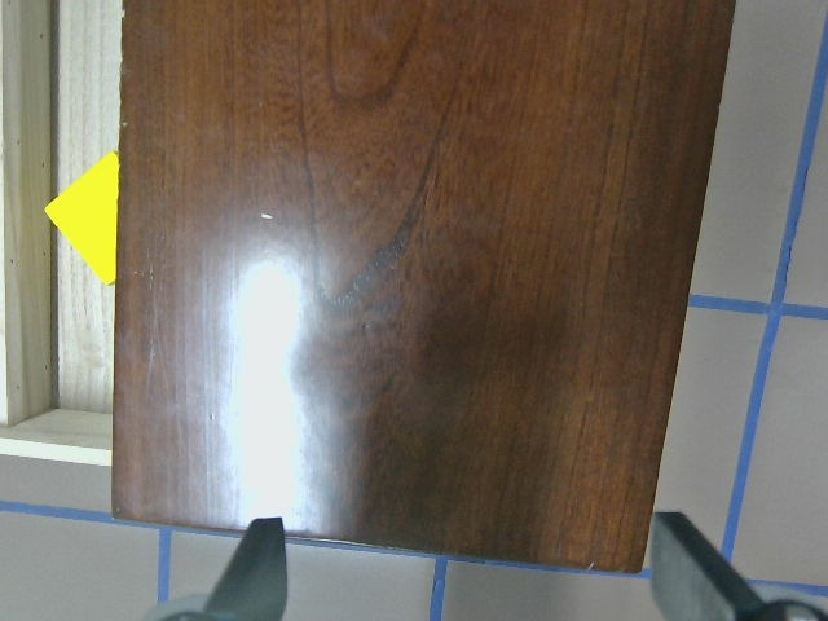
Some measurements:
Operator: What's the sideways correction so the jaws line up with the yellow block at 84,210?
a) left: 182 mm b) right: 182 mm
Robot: a
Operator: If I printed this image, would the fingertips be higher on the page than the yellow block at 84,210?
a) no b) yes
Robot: a
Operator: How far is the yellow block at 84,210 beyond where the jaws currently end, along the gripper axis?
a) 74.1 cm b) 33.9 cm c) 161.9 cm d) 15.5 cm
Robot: d
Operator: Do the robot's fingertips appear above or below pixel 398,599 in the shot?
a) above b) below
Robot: a
